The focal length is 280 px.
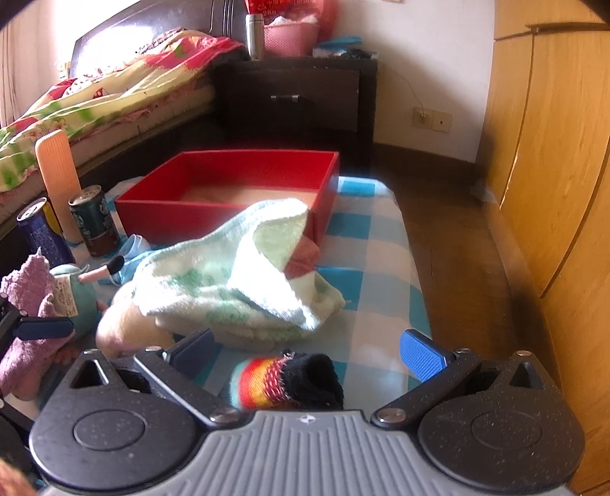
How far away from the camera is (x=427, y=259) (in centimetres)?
71.9

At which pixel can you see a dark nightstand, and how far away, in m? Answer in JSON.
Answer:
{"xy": [297, 99], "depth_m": 0.733}

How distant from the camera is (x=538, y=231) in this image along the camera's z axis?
0.48 metres

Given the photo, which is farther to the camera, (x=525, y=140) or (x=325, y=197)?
(x=525, y=140)

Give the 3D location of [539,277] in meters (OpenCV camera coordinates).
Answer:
(0.495, 0.027, 0.455)

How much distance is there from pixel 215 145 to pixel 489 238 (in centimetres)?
98.8

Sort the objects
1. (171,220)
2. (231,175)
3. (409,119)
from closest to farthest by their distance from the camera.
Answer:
(171,220) → (231,175) → (409,119)

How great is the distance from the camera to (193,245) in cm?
23.4

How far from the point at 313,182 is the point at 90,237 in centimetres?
33.9

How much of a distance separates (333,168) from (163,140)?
58.7 cm

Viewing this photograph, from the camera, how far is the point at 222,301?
0.636 ft

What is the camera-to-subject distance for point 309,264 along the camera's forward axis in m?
0.26

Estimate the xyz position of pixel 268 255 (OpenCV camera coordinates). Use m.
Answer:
(-0.030, -0.008, 0.224)

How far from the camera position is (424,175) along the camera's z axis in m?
1.12

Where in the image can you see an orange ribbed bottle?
[57, 179]

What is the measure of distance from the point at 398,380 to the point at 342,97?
759mm

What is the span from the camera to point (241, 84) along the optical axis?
762 mm

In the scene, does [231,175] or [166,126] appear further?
[166,126]

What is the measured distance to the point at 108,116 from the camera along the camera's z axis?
45.6 centimetres
